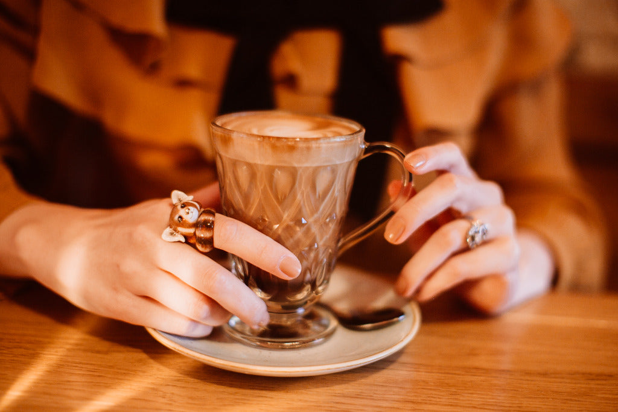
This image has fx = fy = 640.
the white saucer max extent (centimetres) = 13.5
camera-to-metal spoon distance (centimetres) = 38.1
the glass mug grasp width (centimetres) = 9.0
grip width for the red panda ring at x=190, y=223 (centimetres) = 3.0
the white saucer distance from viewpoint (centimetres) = 33.7
